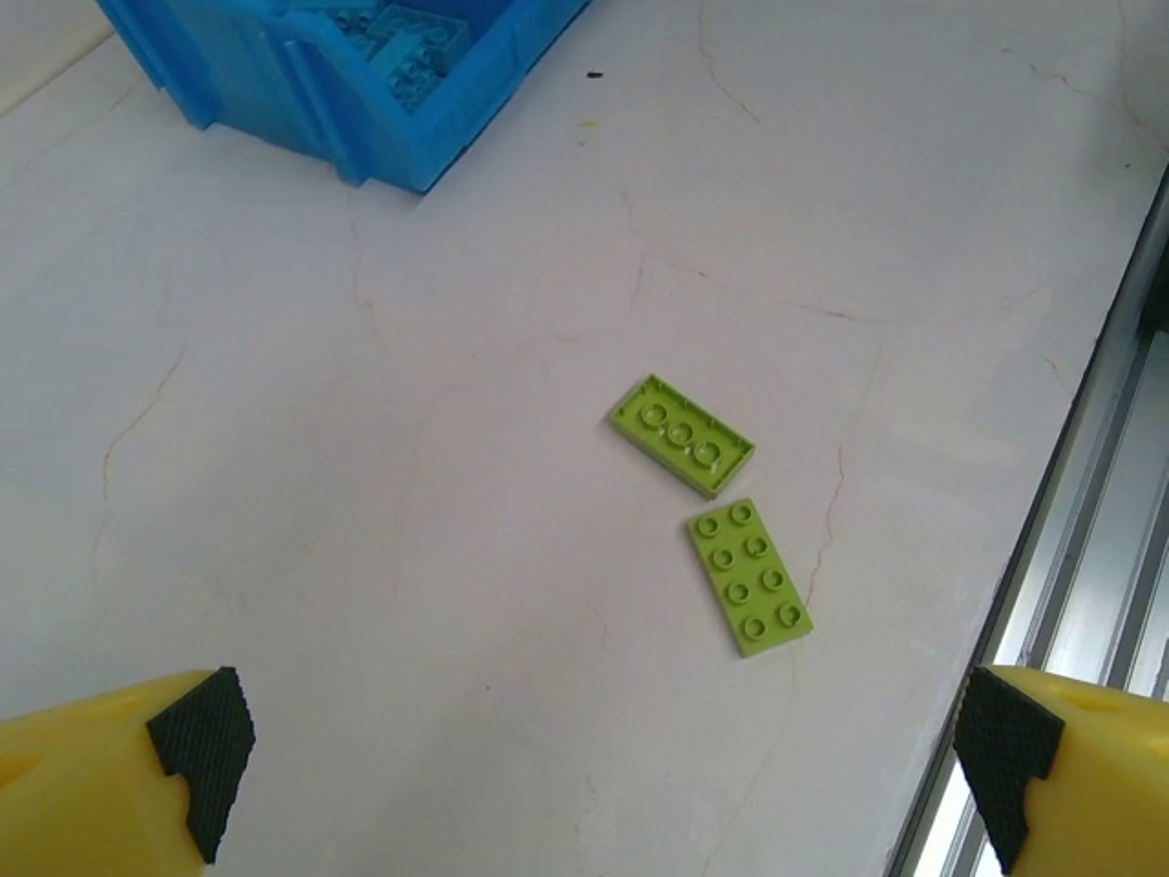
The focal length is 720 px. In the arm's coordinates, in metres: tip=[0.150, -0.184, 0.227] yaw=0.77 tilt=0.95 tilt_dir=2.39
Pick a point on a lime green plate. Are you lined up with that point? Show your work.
Lime green plate: at (680, 437)
Spot straight below the gripper: (638, 786)
Gap right in the picture ≈ 0.026 m
Gap up in the picture ≈ 0.150 m
Picture right, in the arm's axes = (cos(yaw), sin(yaw)) = (cos(0.77), sin(0.77)) = (0.718, 0.696)
Picture up, in the arm's axes = (-sin(yaw), cos(yaw)) = (-0.696, 0.718)
Move = gap right * picture right + gap up * picture up = 0.026 * (0.718, 0.696) + 0.150 * (-0.696, 0.718) = (-0.086, 0.126) m
Target = tip + move = (0.150, -0.184) + (-0.086, 0.126) = (0.064, -0.058) m
Length of the move = sqrt((-0.086)^2 + 0.126^2) = 0.153 m
Lined up (within 0.02 m)? 0.153 >= 0.02, so no
